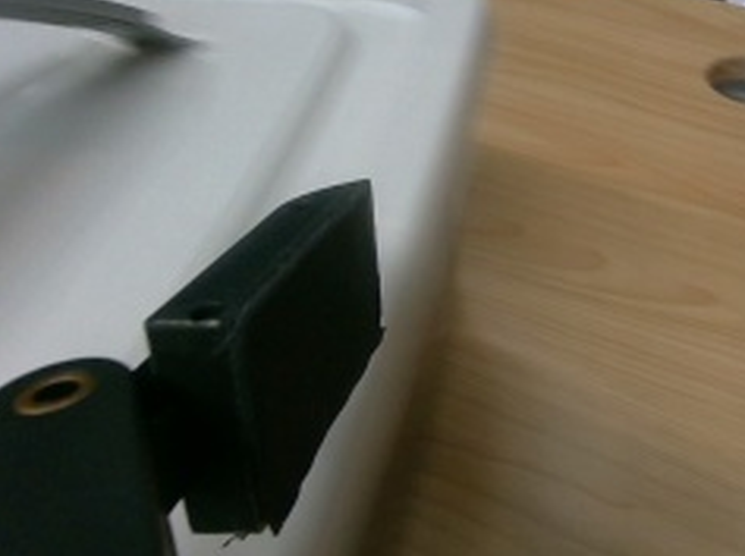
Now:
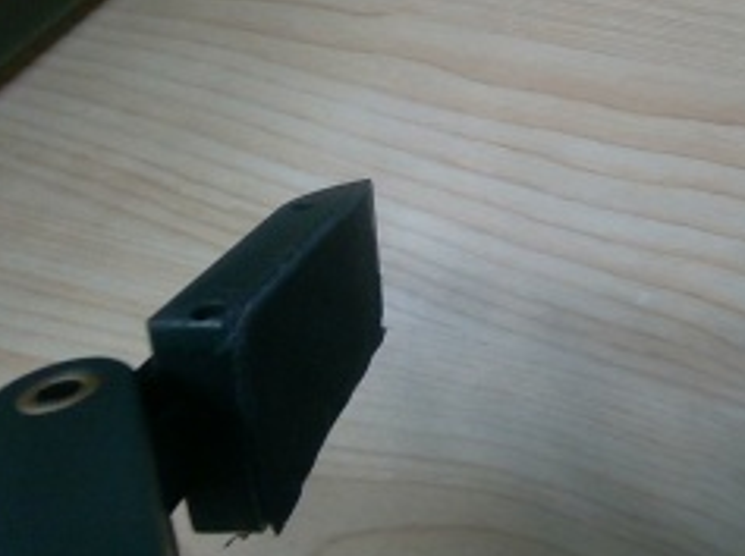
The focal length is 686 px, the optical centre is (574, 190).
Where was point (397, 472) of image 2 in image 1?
out of view
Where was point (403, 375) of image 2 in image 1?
out of view
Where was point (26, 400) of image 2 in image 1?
on the gripper
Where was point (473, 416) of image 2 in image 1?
out of view
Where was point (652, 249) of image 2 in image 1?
out of view
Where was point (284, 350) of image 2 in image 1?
on the gripper
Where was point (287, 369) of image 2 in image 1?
on the gripper
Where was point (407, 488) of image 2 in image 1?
out of view
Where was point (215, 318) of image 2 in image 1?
on the gripper
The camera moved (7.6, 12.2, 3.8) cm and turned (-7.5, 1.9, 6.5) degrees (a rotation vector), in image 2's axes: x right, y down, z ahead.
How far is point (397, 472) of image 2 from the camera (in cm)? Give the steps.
Same point in image 1: out of view, so can't triangulate
Depth by eye ~ 11.7 cm
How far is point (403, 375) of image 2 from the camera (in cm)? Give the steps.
Same point in image 1: out of view, so can't triangulate
Depth by eye ~ 12.8 cm
